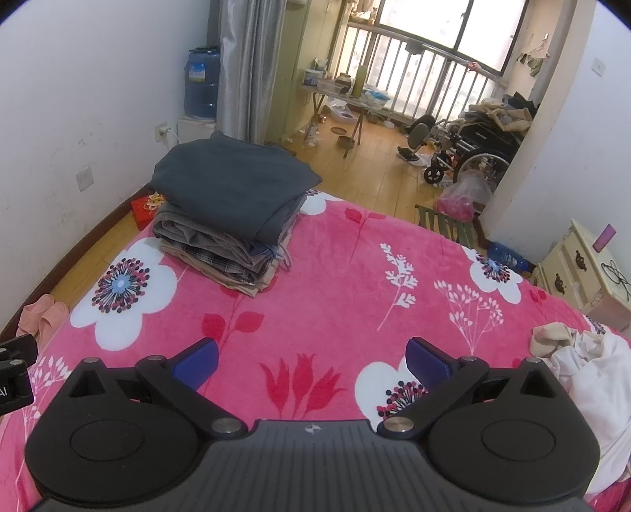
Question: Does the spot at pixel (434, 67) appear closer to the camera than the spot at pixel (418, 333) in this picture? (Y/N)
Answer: N

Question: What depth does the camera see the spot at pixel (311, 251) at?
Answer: 62.8cm

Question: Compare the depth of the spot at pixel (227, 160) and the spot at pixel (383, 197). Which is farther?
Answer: The spot at pixel (383, 197)

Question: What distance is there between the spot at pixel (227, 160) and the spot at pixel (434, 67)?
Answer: 284.1cm

